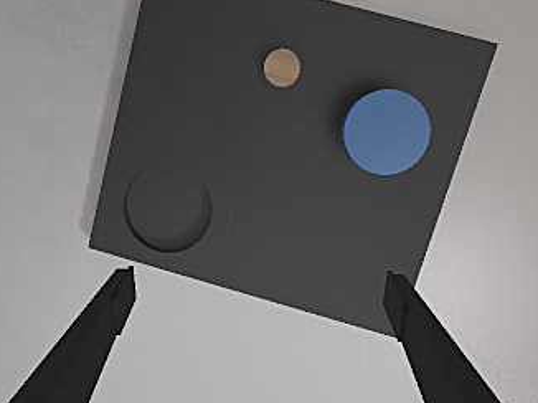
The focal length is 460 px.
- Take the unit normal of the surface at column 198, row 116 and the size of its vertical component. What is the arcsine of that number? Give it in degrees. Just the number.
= 90
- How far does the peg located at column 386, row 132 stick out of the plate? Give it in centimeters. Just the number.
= 1.7
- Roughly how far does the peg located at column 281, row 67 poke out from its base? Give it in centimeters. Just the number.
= 0.6
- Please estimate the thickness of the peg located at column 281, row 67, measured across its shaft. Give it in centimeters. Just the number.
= 1.7
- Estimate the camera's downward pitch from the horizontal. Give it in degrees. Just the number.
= 81
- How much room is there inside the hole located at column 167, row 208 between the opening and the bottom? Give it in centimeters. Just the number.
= 0.6
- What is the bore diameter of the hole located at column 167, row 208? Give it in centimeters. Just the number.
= 4.7
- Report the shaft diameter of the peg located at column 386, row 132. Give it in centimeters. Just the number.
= 3.8
